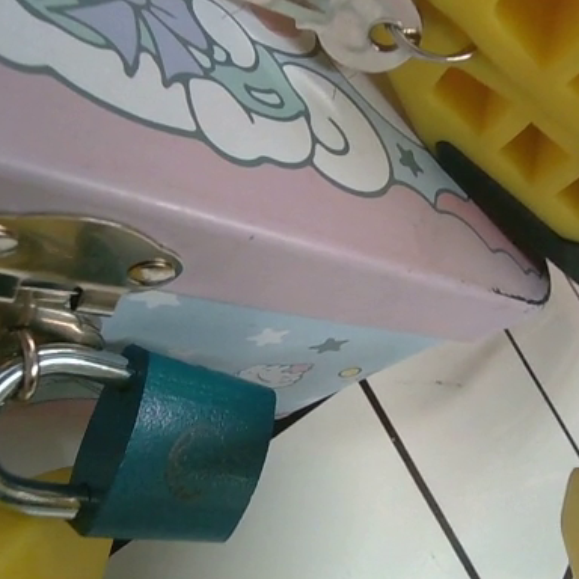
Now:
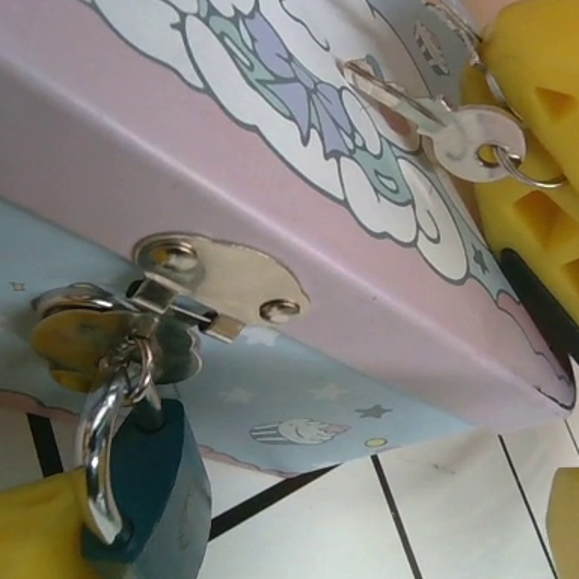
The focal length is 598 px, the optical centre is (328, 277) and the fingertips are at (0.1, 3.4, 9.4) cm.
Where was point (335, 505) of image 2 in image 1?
[323, 441]
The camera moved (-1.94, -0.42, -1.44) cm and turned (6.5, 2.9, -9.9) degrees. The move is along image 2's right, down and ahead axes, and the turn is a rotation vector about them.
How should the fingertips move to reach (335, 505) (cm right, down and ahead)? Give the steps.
Same point in image 1: (323, 441)
Lens distortion: small
Corrected for the turn = (323, 441) rotated by (-6.5, -2.9, 9.9) degrees = (257, 511)
Disparity in x = 257 - 335 = -78 px
Pixels from centre = 257 - 328 = -71 px
Depth = (focal length * move right - pixels from centre * move ahead) / disparity = (598 * (-1.94) - (-71) * (-1.44)) / (-78) = (-1160.12 - 102.24) / (-78) = -1262.36 / (-78) = 16.2 cm
Right of the camera = (x - centre x) * depth / focal length = (335 - 328) * 16.2 / 598 = 0.2 cm
Down from the camera = (y - centre y) * depth / focal length = (505 - 277) * 16.2 / 598 = 6.2 cm
From the fingertips = (right, down, depth) - fingertips = (0.2, 6.2, 16.2) - (0.1, 3.4, 9.4) = (0.1, 2.8, 6.8) cm
Between the fingers? no
